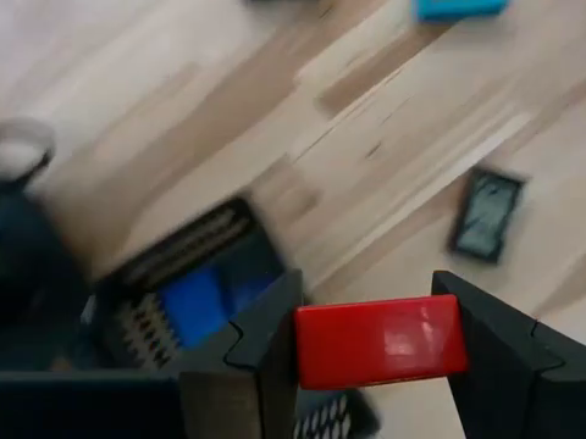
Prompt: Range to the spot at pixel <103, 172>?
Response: It's 12.4 in away.

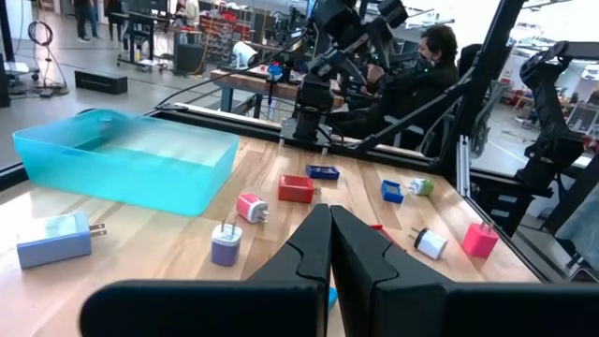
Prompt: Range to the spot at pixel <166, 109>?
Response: It's 31.3 in away.

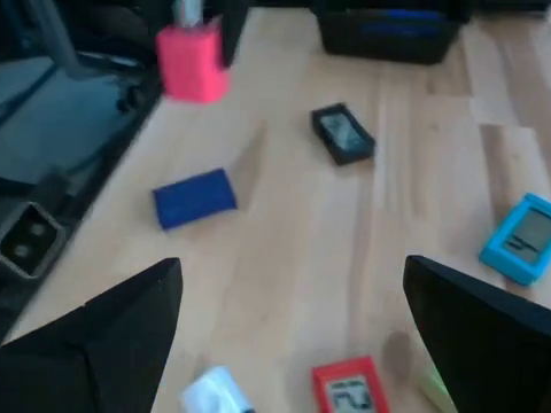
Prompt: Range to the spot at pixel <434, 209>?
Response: It's 11.3 in away.

